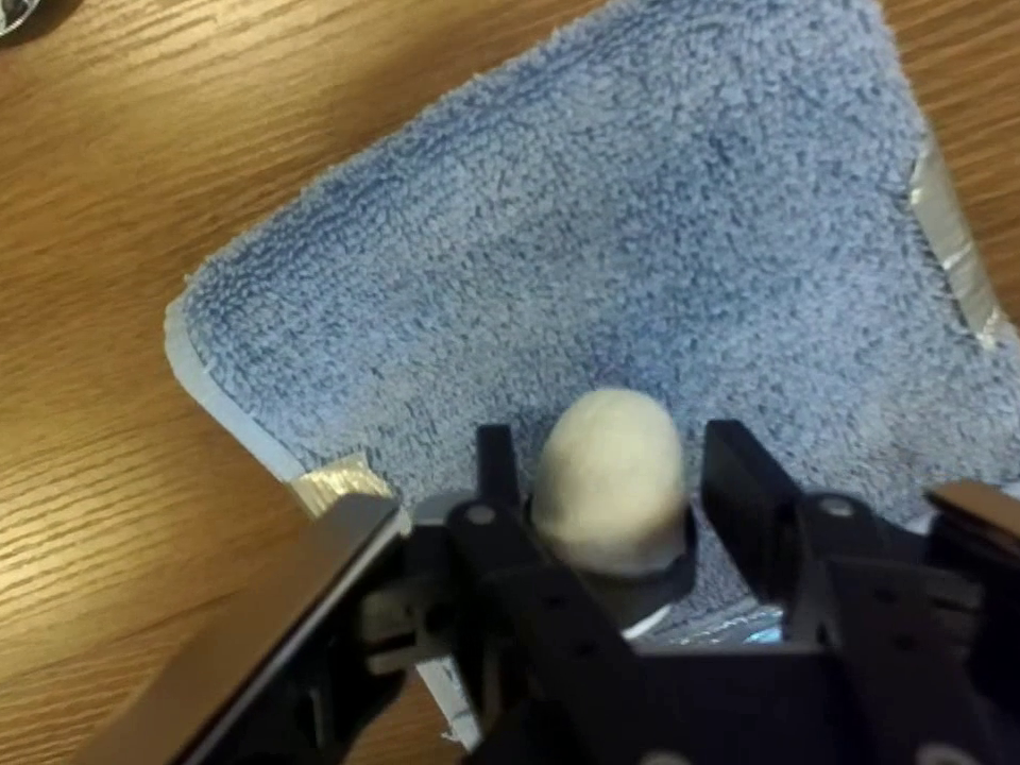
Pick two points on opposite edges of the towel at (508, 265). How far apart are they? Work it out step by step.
Actual size ≈ 17.6 cm
Edges: (201, 265), (979, 265)
Size in pixels = 979 − 201 = 778 px
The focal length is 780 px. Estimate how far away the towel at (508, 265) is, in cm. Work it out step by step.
Distance = focal length × actual size / size in pixels = 780 × 17.6 / 778 = 17.6 cm
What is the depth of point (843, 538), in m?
0.113
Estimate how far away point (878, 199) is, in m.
0.166
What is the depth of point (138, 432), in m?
0.222
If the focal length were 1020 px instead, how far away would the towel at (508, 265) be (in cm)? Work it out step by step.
Distance = focal length × actual size / size in pixels = 1020 × 17.6 / 778 = 23.1 cm
